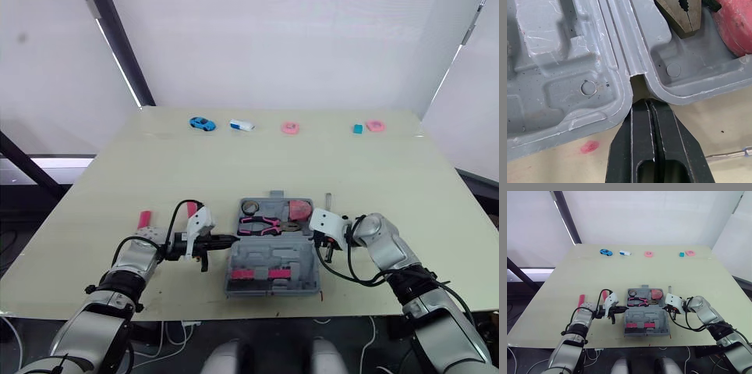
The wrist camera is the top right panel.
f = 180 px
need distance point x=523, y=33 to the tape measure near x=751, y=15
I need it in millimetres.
About 112 millimetres
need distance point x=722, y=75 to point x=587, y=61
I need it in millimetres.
About 69 millimetres
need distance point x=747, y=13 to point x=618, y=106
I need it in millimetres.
About 80 millimetres
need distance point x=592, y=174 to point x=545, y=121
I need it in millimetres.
About 36 millimetres
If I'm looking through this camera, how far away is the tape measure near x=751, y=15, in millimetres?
About 92 millimetres
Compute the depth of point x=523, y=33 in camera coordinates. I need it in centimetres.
About 8.4 centimetres
